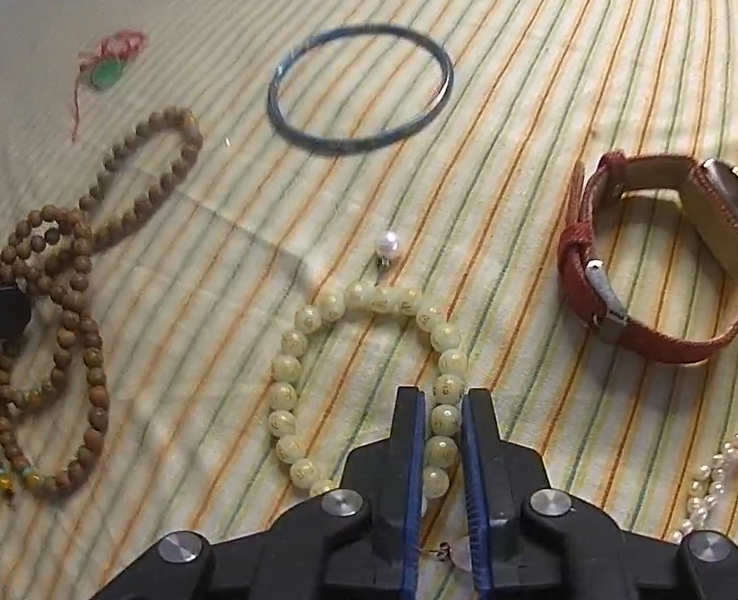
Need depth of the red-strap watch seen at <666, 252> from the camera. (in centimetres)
13
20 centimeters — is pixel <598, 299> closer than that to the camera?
yes
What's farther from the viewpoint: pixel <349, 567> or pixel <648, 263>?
pixel <648, 263>
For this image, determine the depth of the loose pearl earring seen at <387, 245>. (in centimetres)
15
